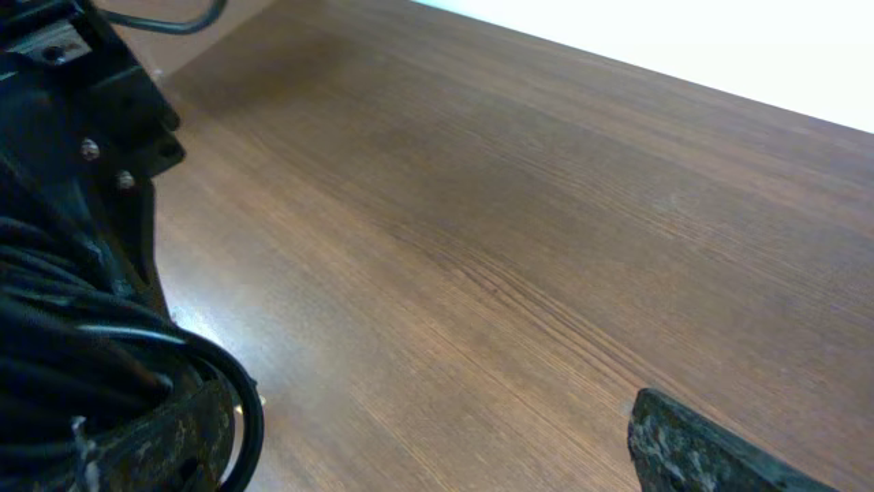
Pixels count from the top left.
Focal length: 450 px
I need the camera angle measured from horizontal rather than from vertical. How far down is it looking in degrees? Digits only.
55

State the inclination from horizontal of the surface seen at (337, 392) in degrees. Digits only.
0

